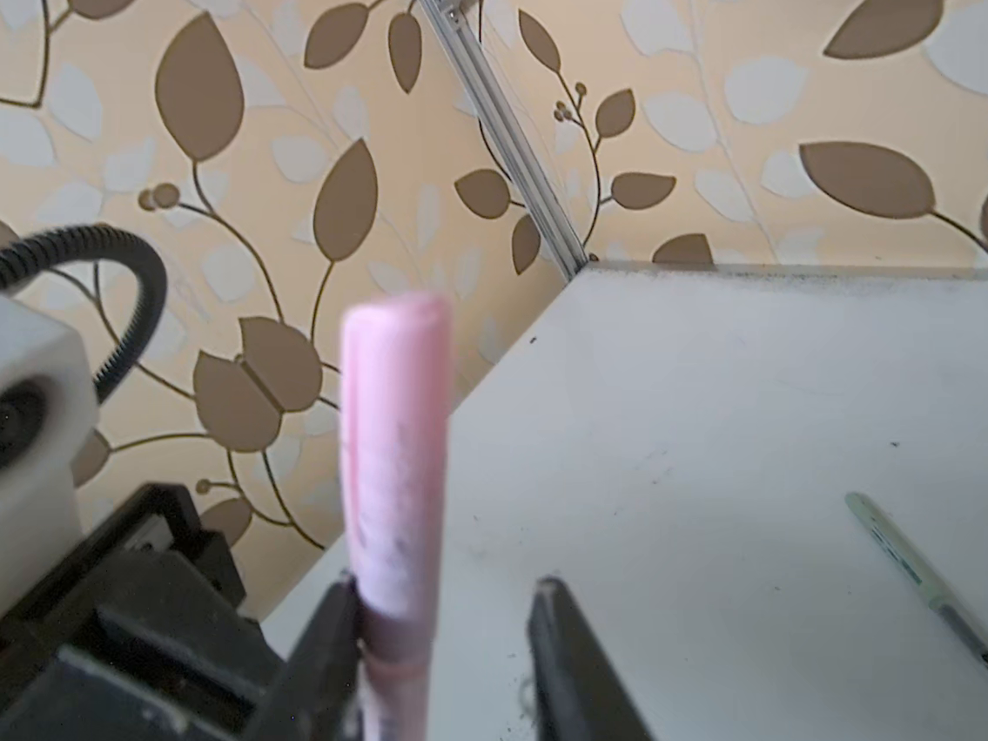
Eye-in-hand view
(1) Could you tell me how far to the left or right the cap at [397, 462] is from the fingers? I need it in cm. Number only. Use signs: + is right.
Solution: -0.6
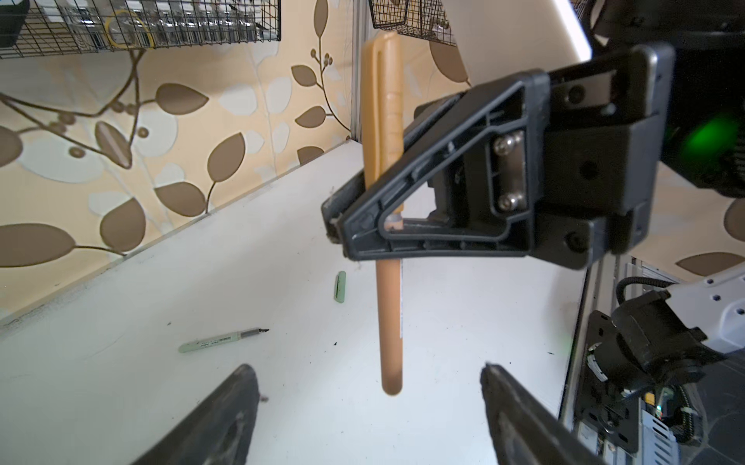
(2) Could you tell me how far to the left or right the brown cap at [381, 100] is from the fingers? I need it in cm. Number only. Use signs: + is right.
Solution: 0.3
